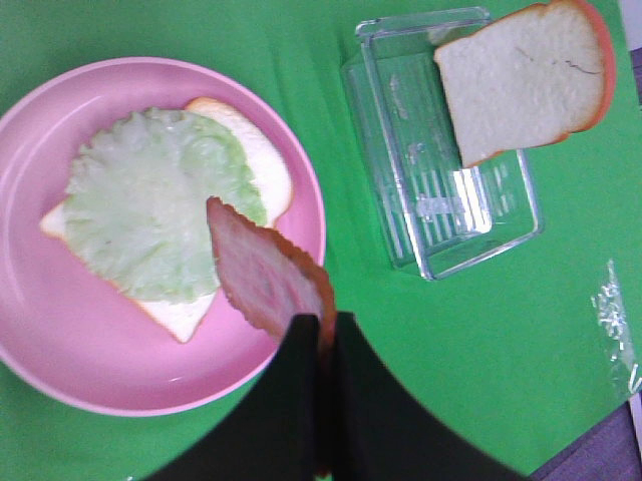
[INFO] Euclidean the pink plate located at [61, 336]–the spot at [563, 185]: 47.4 centimetres
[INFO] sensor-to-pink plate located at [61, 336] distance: 28.5 centimetres
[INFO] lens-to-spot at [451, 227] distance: 44.0 centimetres
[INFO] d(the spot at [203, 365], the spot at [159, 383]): 2.8 centimetres
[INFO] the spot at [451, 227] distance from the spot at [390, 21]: 18.3 centimetres
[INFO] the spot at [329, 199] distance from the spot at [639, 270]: 41.2 centimetres
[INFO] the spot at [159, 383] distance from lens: 30.1 centimetres
